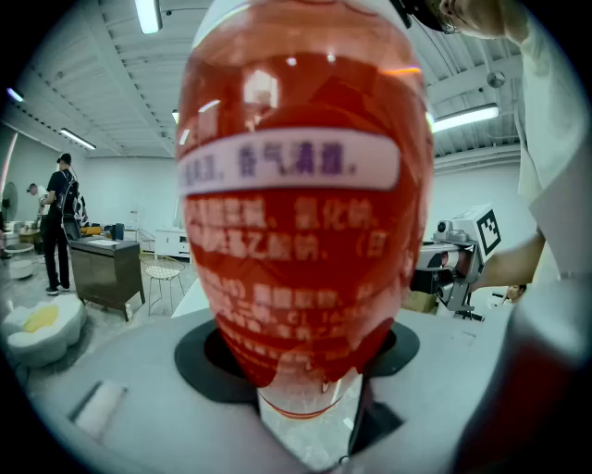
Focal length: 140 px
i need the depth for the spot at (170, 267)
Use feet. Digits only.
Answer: 7.6
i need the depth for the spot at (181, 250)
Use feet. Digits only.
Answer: 8.8
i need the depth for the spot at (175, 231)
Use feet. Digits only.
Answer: 8.5
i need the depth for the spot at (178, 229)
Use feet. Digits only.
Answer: 8.8
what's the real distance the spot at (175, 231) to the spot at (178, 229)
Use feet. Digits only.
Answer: 0.4
